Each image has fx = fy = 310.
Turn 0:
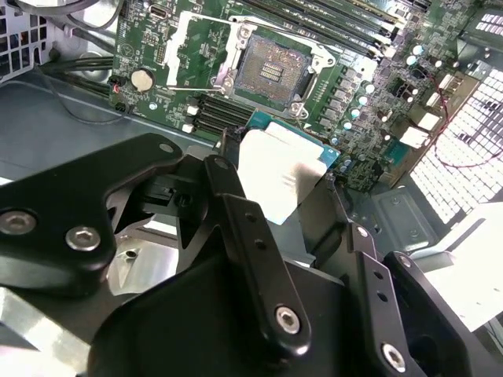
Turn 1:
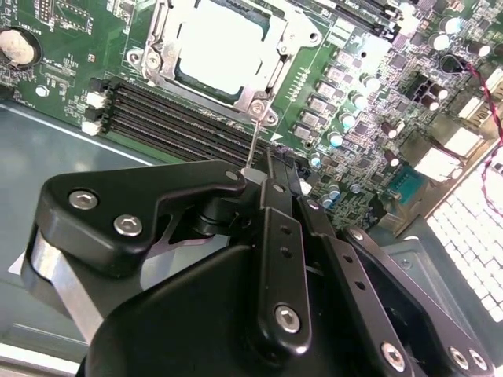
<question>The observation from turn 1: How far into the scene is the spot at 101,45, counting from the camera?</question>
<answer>Roughly 18.9 centimetres</answer>
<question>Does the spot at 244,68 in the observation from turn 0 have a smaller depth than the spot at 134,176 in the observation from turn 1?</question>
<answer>Nope</answer>
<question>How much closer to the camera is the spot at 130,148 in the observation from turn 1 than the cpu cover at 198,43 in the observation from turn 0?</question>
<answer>5.6 centimetres</answer>
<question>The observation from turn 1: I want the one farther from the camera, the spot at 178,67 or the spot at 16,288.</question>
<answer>The spot at 178,67</answer>
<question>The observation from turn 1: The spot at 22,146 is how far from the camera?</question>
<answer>Roughly 18.6 centimetres</answer>
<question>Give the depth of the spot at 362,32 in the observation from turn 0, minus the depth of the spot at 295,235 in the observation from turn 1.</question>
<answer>17.6 centimetres</answer>
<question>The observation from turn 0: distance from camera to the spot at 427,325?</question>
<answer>Roughly 9.3 centimetres</answer>
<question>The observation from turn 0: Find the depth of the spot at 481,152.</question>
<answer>Roughly 23.9 centimetres</answer>
